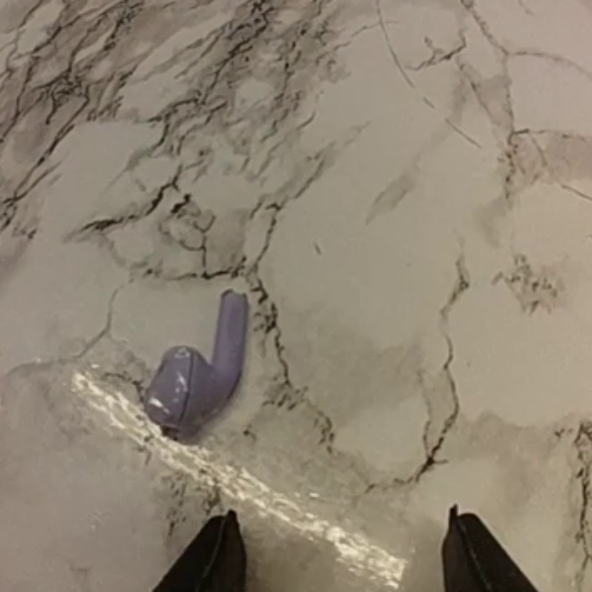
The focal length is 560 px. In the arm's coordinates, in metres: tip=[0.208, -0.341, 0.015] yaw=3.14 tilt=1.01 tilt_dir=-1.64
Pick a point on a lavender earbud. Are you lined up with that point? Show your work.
Lavender earbud: pixel (189, 389)
Where the gripper would land if it went straight down: (341, 545)
Offset right in the picture ≈ -0.029 m
Offset up in the picture ≈ 0.028 m
Picture right, in the arm's axes = (cos(yaw), sin(yaw)) = (cos(3.14), sin(3.14)) = (-1.000, 0.002)
Picture up, in the arm's axes = (-sin(yaw), cos(yaw)) = (-0.002, -1.000)
Move = offset right × picture right + offset up × picture up = -0.029 × (-1.000, 0.002) + 0.028 × (-0.002, -1.000) = (0.029, -0.028) m
Goal = tip + move = (0.208, -0.341) + (0.029, -0.028) = (0.237, -0.369) m
Distance to move = √(0.029² + (-0.028)²) = 0.040 m
Lined up (within 0.02 m)? 0.040 ≥ 0.02, so no
